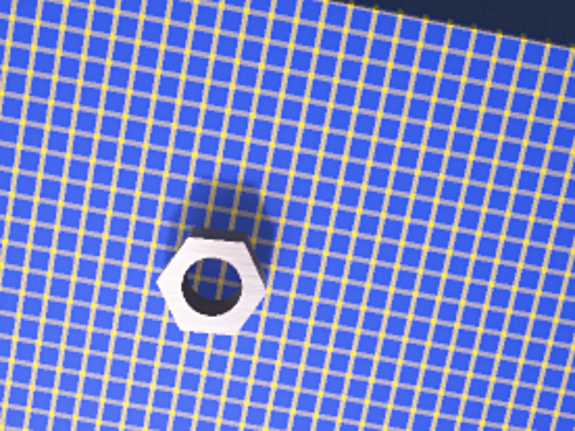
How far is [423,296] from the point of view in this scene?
26.1 cm

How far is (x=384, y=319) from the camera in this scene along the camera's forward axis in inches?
10.31

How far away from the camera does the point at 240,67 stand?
0.795ft

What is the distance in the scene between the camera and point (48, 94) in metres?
0.242

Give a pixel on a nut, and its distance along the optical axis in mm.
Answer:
[205,309], 248 mm

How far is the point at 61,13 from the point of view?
0.237 metres
